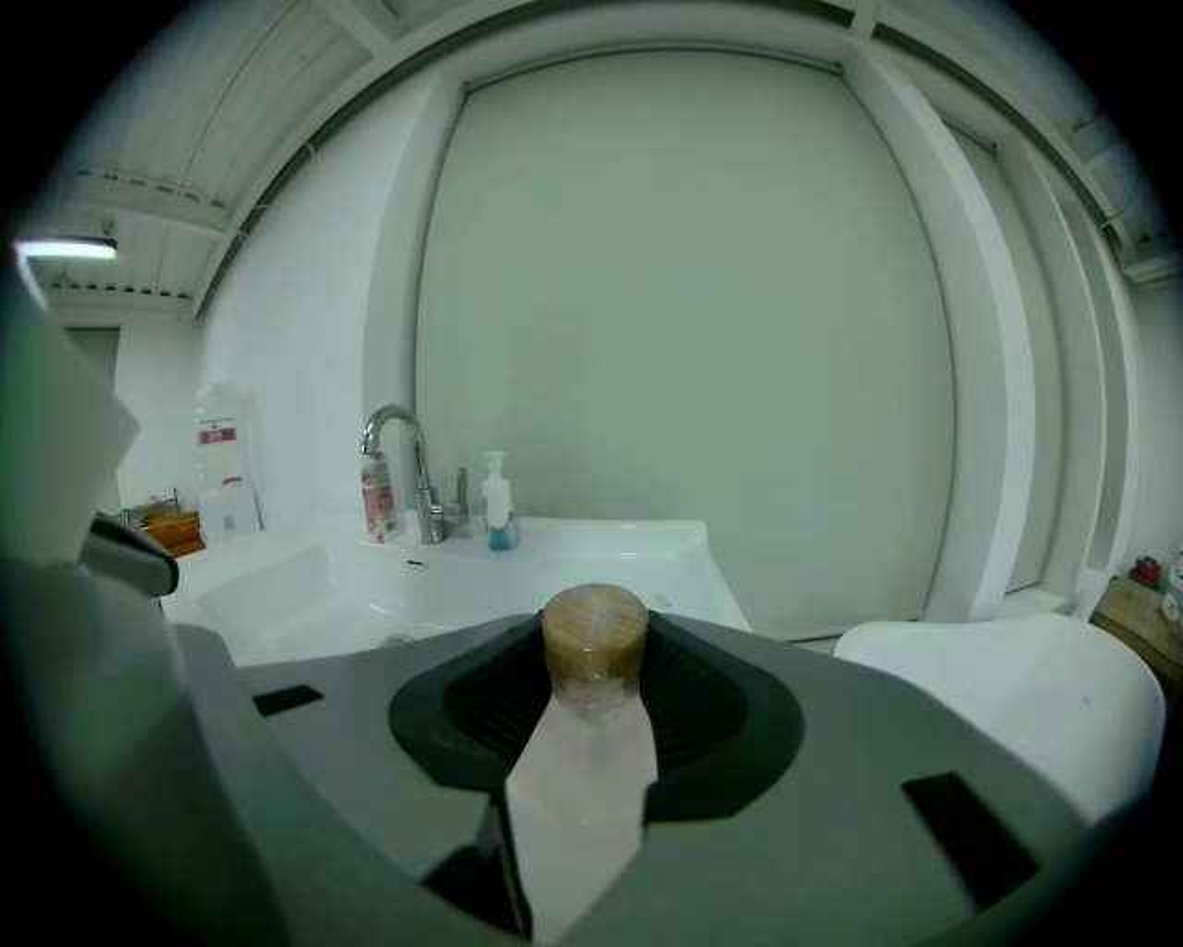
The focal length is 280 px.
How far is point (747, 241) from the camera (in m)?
0.51
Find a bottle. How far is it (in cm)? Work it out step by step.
Location: (500, 504)
Opposite edges: (490, 451), (504, 550)
Size in pixels = √((504 − 490)² + (550 − 451)²) = 100 px
True size ≈ 16.9 cm
Distance from the camera = focal length × true size ÷ size in pixels = 280 × 16.9 ÷ 100 = 47.3 cm
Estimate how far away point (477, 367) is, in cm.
67.4
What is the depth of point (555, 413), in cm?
65.2
